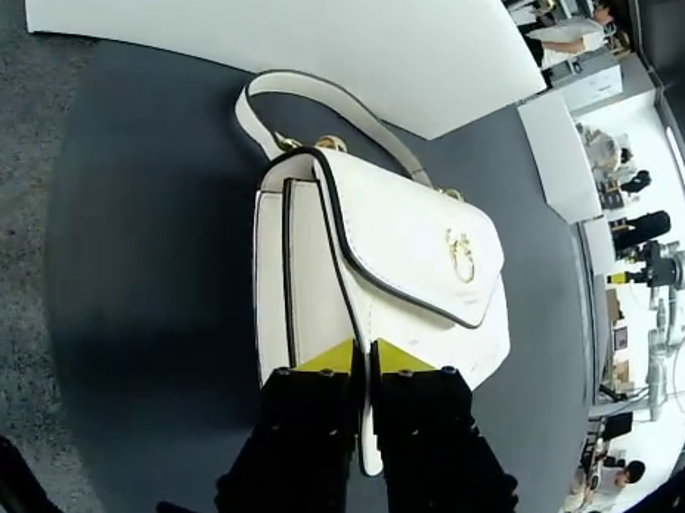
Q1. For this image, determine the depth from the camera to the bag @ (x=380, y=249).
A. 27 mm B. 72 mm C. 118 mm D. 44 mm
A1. C

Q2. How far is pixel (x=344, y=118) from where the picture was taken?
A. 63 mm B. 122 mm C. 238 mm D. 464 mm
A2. C

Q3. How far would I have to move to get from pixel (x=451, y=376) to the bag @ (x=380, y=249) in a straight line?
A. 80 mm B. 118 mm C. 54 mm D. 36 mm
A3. C

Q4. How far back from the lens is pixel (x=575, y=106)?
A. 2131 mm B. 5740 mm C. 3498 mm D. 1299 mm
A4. C

